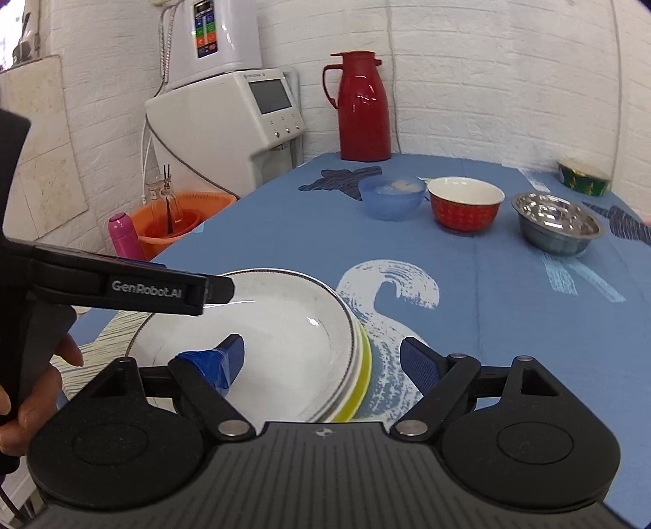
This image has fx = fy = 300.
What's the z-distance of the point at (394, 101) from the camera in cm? 73
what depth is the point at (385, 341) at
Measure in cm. 24
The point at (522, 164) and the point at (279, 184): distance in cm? 64
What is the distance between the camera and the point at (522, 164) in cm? 67
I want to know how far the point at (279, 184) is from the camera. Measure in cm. 62
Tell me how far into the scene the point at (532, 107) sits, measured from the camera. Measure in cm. 57
